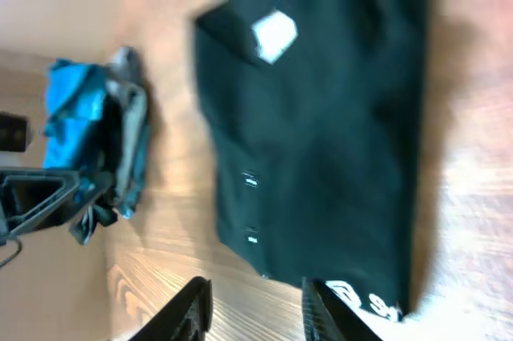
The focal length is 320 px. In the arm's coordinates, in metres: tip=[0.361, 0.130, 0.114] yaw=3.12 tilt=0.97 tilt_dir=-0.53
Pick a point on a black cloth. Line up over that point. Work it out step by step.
Black cloth: pixel (313, 116)
Where the gripper would land: (436, 238)
Error right in the image ~ -0.060 m
Error up in the image ~ 0.071 m
Image right, in the arm's axes = (cos(yaw), sin(yaw)) = (cos(3.12), sin(3.12)) = (-1.000, 0.022)
Image up, in the arm's axes = (-sin(yaw), cos(yaw)) = (-0.022, -1.000)
Move = error right * image right + error up * image up = -0.060 * (-1.000, 0.022) + 0.071 * (-0.022, -1.000) = (0.058, -0.072) m
Target = tip + move = (0.361, 0.130) + (0.058, -0.072) = (0.419, 0.058) m
Distance to move = sqrt(0.058**2 + (-0.072)**2) = 0.092 m
Already lined up (within 0.02 m)? 0.092 >= 0.02, so no
